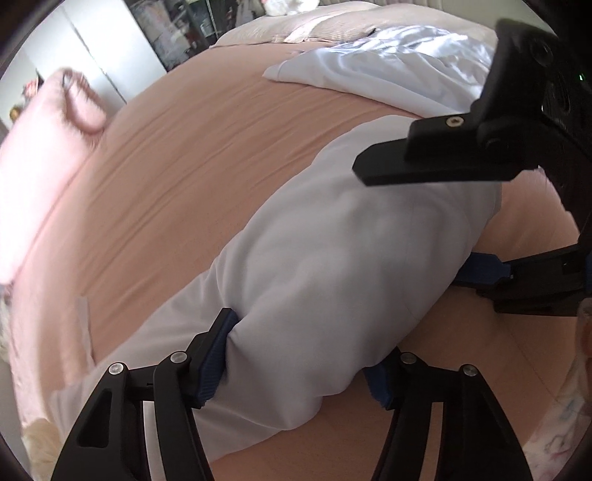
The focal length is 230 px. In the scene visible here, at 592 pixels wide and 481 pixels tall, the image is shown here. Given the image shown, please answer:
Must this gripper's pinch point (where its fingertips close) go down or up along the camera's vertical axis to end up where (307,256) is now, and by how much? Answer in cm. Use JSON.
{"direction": "up", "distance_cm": 3.3}

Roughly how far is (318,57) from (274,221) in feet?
0.948

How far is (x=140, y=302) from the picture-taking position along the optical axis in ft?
0.531

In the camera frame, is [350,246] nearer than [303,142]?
Yes

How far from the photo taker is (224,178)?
0.195 meters

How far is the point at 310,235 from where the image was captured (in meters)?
0.092

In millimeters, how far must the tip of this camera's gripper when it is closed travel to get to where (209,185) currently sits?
141

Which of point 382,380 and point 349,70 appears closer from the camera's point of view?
point 382,380

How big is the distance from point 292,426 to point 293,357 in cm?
4.6

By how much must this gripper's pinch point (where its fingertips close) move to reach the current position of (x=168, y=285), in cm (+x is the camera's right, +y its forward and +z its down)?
(-9.7, 3.0, -0.9)

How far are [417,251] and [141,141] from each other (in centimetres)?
47.1

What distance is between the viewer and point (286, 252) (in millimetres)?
97

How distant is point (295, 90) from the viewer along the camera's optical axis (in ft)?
0.798

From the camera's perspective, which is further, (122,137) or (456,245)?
(122,137)

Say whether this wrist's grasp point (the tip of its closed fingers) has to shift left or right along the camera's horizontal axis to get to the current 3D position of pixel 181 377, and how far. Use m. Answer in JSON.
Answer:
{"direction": "left", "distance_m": 0.039}

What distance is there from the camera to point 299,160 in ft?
0.587

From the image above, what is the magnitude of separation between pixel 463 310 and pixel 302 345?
0.310 ft

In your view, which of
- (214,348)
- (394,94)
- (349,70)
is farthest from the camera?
(349,70)

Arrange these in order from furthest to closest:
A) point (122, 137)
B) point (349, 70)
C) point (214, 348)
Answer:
point (122, 137)
point (349, 70)
point (214, 348)

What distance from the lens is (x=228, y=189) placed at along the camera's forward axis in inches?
7.34

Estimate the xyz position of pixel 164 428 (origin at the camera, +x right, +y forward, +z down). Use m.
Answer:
(-0.035, 0.040, 0.048)

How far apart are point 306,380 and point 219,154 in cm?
22.0

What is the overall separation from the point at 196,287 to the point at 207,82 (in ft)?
1.607

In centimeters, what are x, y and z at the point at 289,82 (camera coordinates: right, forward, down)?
(-0.4, 26.0, -24.3)

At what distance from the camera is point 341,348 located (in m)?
0.076

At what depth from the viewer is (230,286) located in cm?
11.4

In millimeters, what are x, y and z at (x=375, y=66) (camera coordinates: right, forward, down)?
(96, 186, -216)
